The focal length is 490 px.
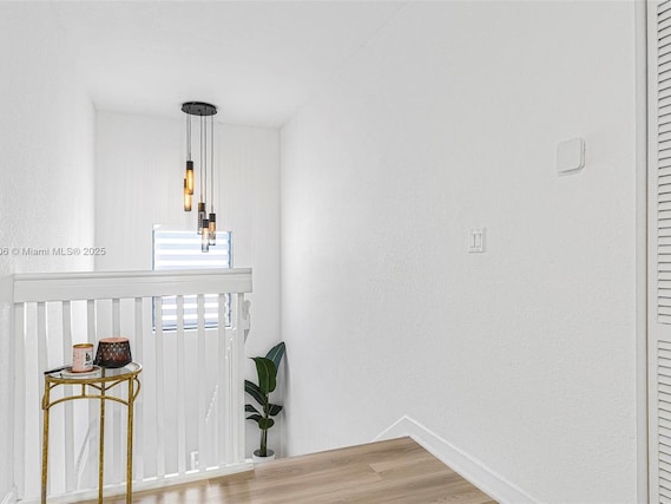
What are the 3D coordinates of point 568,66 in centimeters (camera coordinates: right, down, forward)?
(80, -64, 168)

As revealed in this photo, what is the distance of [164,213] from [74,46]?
1.92 m

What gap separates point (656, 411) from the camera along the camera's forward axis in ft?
4.59

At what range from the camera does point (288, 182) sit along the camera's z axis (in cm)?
500

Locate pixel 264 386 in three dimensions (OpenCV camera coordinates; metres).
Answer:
(-0.70, 1.33, 4.79)

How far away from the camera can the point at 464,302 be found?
2226mm

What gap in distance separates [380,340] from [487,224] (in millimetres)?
1213

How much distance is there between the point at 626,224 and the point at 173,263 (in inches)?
169

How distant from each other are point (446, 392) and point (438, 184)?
1.01 metres

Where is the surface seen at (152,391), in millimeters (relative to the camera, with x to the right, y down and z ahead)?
(-1768, 1346, 4680)

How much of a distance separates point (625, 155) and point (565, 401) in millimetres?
841

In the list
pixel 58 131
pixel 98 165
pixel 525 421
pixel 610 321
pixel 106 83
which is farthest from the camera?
pixel 98 165

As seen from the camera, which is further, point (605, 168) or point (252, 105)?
point (252, 105)

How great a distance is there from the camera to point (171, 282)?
2.05 metres

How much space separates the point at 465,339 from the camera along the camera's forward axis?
2.22m

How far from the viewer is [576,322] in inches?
64.6

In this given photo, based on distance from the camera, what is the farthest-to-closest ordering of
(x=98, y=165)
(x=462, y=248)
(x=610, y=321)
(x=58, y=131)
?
(x=98, y=165) → (x=58, y=131) → (x=462, y=248) → (x=610, y=321)

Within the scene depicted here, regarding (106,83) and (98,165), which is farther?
(98,165)

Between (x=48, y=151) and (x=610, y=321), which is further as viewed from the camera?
(x=48, y=151)

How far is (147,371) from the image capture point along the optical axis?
474cm

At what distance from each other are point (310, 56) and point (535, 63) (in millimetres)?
1936

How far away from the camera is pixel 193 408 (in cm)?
486

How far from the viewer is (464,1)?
2216 mm
